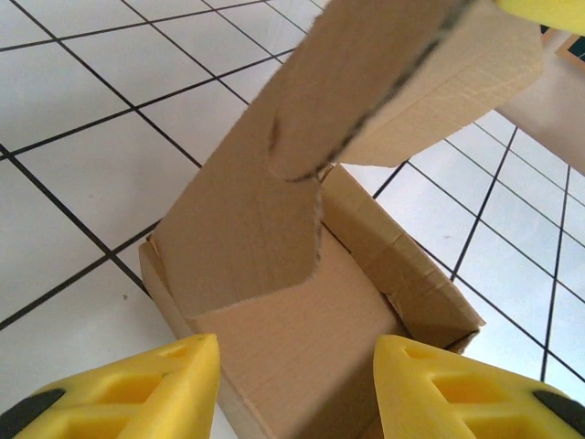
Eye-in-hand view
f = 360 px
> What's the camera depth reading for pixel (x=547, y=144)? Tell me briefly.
Looks like 60.3 centimeters.
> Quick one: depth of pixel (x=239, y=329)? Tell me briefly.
The camera is 22.7 centimeters from pixel (x=239, y=329).
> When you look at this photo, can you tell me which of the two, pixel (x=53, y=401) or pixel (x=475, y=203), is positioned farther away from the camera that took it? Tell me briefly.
Probably pixel (x=475, y=203).
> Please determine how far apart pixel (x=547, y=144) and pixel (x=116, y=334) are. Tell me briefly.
About 69.2 centimeters.
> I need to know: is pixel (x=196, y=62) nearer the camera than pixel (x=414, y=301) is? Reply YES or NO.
NO
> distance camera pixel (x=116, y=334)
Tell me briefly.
20.1 centimeters, roughly.
